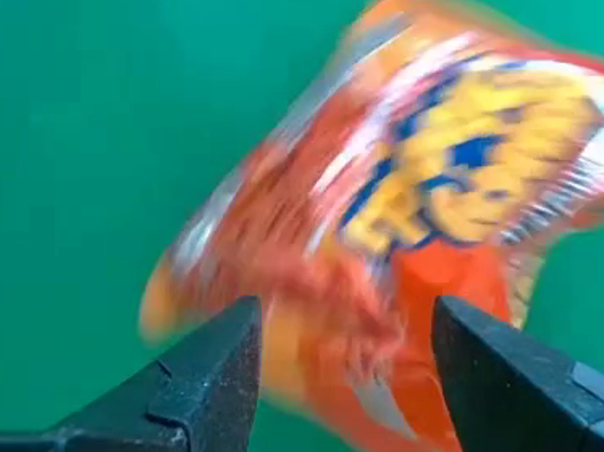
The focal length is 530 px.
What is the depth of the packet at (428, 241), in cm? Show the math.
Real size ≈ 12.4 cm
Edge pixels: (297, 411), (574, 53)
Size in pixels = √((574 - 297)² + (411 - 53)²) = 453 px
Depth = focal length × real size / size in pixels = 530 × 12.4 / 453 = 14.5 cm
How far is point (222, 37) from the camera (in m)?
0.219
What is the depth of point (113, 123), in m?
0.215
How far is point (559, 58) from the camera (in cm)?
14.6
